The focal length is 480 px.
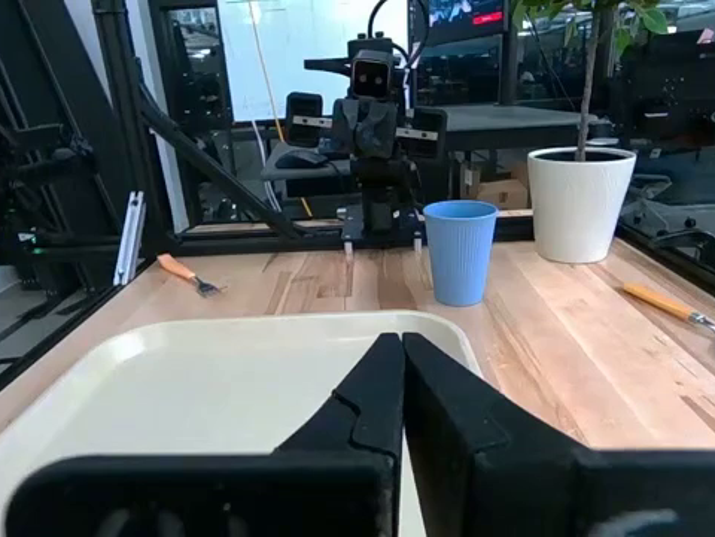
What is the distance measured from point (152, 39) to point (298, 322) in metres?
3.322

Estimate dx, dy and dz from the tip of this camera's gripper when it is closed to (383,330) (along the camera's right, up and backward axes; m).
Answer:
(0.015, -0.043, -0.376)

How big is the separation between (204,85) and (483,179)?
203.8 cm

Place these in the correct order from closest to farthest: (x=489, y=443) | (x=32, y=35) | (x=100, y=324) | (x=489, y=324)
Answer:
(x=489, y=443) < (x=489, y=324) < (x=100, y=324) < (x=32, y=35)

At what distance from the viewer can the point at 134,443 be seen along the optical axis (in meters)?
0.360

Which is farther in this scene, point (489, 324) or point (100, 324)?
point (100, 324)

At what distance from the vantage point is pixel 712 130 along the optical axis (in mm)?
2095

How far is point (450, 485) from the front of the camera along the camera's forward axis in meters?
0.068

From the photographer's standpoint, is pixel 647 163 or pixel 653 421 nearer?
pixel 653 421

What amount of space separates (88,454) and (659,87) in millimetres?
2448

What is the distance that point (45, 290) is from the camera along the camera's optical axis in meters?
2.935

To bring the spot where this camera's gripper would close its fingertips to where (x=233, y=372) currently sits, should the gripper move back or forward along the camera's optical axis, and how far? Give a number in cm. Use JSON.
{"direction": "forward", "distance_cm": 33.6}

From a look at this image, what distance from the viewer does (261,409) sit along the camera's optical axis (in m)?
0.390

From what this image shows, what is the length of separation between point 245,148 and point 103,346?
293.1 cm

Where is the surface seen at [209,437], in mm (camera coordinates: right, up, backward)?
(-111, -127, -362)

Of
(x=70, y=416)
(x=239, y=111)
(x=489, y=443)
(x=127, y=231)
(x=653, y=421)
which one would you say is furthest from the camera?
(x=239, y=111)

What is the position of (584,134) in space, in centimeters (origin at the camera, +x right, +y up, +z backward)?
(30.0, 17.6, -63.8)

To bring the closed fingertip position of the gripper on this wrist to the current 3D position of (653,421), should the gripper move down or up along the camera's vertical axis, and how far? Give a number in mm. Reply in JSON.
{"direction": "down", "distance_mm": 93}

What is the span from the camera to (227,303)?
591mm

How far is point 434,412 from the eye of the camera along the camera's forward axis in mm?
75

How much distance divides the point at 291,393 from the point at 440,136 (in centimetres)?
34.3

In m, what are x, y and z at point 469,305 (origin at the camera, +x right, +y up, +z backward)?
(0.127, -0.041, -0.550)

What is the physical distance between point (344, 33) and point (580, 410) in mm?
2808

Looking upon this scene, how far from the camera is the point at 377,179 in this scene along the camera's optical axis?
28.40 inches

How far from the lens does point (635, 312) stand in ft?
1.668

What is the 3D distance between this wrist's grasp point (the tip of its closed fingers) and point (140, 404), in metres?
0.366

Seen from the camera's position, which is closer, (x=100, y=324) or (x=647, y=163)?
(x=100, y=324)
